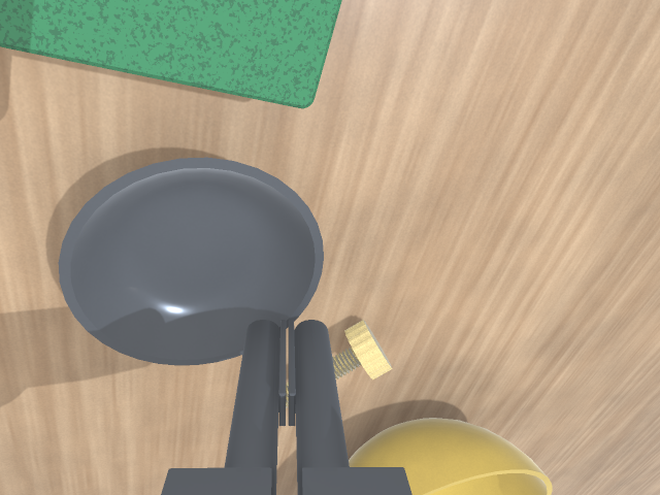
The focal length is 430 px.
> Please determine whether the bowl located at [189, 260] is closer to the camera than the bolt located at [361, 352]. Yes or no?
yes
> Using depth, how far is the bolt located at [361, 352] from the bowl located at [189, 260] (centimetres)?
That's roughly 8.0 cm.
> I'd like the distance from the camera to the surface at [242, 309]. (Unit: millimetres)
That's 159 mm.
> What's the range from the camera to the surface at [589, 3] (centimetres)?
Estimated at 14.4 cm.
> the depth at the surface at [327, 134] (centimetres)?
Around 14.0 cm.
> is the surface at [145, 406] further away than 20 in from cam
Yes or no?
no
